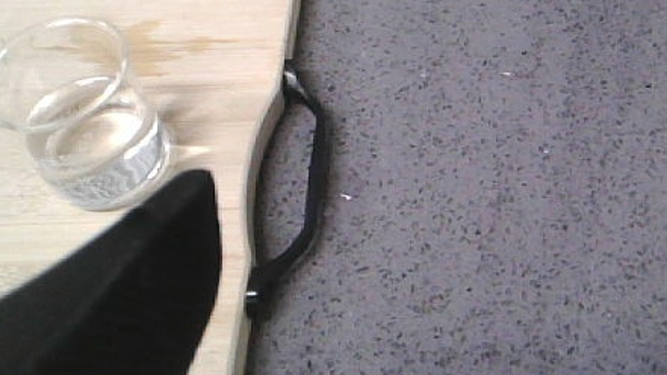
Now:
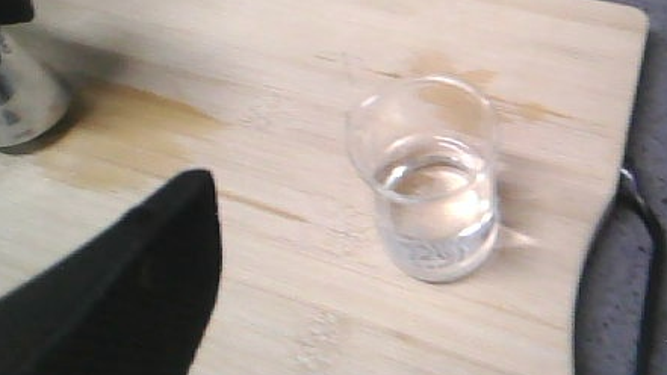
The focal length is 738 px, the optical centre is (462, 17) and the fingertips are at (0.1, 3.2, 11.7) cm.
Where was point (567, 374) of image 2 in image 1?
[242, 240]
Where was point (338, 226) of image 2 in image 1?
[12, 191]
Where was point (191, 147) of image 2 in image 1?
out of view
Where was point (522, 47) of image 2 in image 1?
out of view
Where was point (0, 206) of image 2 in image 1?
out of view
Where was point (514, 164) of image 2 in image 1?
[184, 91]
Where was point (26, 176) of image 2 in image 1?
out of view
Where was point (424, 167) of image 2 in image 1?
[86, 113]
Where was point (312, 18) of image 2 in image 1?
out of view
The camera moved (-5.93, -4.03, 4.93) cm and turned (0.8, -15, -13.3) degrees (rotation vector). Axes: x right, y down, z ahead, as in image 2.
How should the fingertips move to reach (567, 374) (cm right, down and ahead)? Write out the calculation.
Same point in image 1: (242, 240)
Lens distortion: small
Corrected for the turn = (242, 240) rotated by (-0.8, 15, 13.3) degrees = (395, 208)
Parallax in x = 395 - 567 = -172 px
Pixels from centre = 395 - 462 = -67 px
Depth = (focal length · move right - pixels from centre · move ahead) / parallax = (738 · (-5.93) - (-67) · 4.93) / (-172) = (-4376.34 - (-330.31)) / (-172) = -4046.03 / (-172) = 23.5 cm
Right of the camera ≈ 3.3 cm
Down from the camera ≈ 11.2 cm
From the fingertips = (right, down, depth) - fingertips = (3.3, 11.2, 23.5) - (0.1, 3.2, 11.7) = (3.2, 8.0, 11.8) cm
If I closed now, would that point be between the fingertips? no
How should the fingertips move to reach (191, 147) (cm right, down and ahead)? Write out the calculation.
Same point in image 1: out of view, so can't triangulate
Depth ≈ 30.8 cm
Right of the camera = (x - centre x) · depth / focal length = (191 - 462) · 30.8 / 738 = -11.3 cm
Down from the camera = (y - centre y) · depth / focal length = (147 - 17) · 30.8 / 738 = 5.4 cm
From the fingertips = (right, down, depth) - fingertips = (-11.3, 5.4, 30.8) - (0.1, 3.2, 11.7) = (-11.4, 2.2, 19.1) cm
If I closed now, would that point be between the fingertips? no
